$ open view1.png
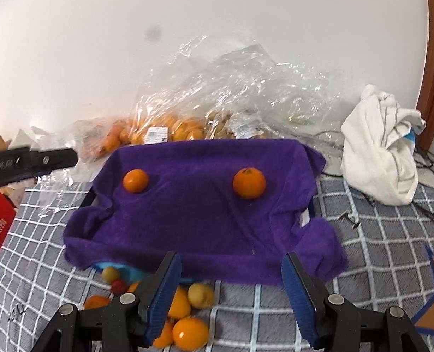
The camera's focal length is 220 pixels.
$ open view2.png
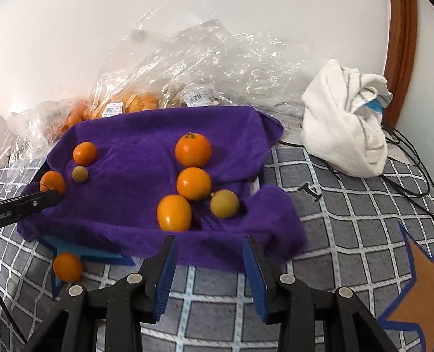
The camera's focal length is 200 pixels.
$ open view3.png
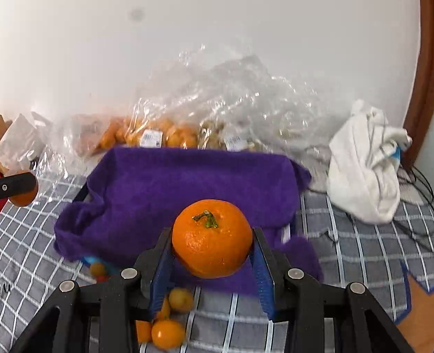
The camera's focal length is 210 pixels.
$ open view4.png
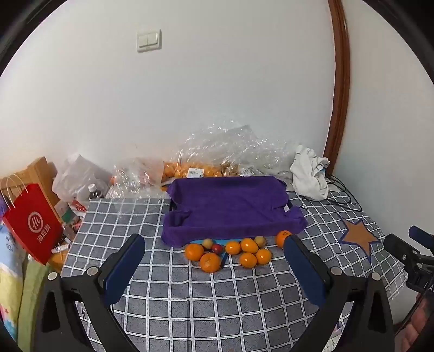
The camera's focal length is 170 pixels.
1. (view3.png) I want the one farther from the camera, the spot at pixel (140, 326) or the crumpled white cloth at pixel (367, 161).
crumpled white cloth at pixel (367, 161)
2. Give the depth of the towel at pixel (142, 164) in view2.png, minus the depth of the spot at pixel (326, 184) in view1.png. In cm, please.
-3.8
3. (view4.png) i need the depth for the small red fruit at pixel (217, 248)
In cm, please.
33.6
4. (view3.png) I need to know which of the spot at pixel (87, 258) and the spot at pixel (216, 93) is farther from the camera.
spot at pixel (216, 93)
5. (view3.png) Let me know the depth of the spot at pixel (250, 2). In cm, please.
31.5
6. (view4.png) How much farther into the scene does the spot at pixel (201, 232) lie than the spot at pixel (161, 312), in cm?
13.6
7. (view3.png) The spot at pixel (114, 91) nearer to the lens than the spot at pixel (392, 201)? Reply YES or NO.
NO.
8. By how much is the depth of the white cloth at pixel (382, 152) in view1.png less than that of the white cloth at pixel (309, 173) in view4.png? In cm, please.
25.6
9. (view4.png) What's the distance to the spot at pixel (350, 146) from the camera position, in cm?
53.8
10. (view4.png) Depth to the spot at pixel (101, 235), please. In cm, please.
35.1
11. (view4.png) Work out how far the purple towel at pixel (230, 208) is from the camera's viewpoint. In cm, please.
45.5
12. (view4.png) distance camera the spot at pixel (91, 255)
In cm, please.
29.6
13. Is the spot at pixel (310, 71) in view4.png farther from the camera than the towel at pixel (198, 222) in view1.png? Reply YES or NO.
YES.
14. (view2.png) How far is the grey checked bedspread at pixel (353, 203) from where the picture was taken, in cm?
19.0
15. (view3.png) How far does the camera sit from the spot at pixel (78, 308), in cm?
5.3
